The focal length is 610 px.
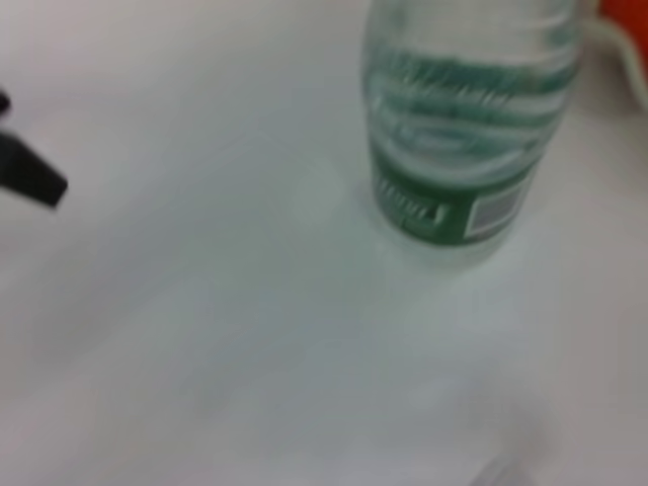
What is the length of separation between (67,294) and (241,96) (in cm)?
11.7

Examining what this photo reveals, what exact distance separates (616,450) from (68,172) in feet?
0.83

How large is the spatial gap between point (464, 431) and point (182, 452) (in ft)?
0.34

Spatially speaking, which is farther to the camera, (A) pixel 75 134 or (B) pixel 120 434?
(A) pixel 75 134

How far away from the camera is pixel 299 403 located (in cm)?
23.5

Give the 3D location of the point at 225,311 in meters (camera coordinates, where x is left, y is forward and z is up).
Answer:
(0.043, 0.251, -0.027)

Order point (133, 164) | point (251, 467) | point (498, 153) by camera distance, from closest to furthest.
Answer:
point (498, 153) < point (251, 467) < point (133, 164)

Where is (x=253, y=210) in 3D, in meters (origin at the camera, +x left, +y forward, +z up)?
(0.034, 0.267, 0.015)

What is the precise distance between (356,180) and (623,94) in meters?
0.12

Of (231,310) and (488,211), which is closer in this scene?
(488,211)

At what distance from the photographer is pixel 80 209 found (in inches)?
10.79

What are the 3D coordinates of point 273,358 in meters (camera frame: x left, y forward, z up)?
(0.022, 0.242, -0.045)

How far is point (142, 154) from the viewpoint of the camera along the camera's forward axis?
281 mm

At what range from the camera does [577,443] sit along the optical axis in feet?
0.73

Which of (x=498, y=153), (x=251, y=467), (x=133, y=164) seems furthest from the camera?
(x=133, y=164)

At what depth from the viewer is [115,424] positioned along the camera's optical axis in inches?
9.38

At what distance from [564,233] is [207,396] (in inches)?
6.18

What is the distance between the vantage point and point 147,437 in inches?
9.27

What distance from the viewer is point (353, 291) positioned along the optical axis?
0.25 metres

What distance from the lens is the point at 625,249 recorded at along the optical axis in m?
0.25

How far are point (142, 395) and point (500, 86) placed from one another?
0.18m

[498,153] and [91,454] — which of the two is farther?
[91,454]

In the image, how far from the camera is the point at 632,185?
25.6cm
